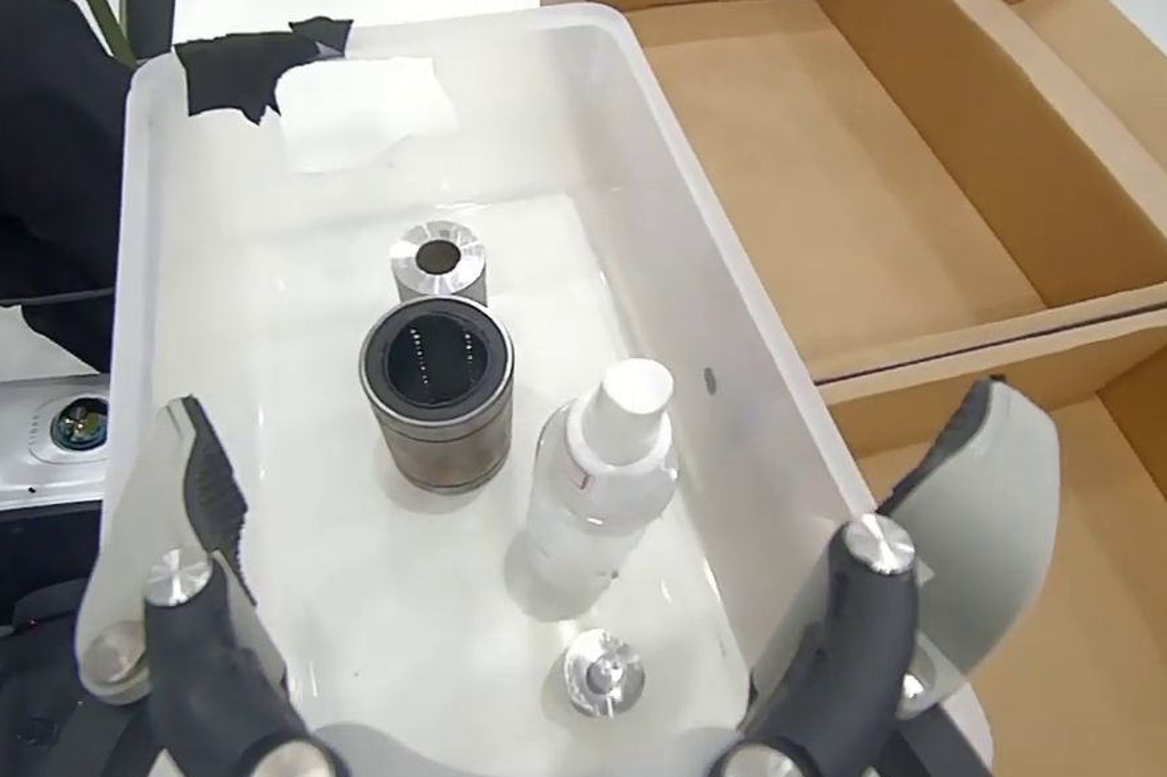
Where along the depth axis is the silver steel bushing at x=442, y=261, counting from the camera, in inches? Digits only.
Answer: 10.2
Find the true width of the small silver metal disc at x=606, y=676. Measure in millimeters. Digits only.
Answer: 30
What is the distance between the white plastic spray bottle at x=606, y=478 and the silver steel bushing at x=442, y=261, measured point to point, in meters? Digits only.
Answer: 0.139
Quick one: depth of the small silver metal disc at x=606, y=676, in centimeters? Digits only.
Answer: 23.0
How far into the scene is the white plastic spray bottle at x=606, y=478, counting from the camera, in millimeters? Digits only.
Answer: 153
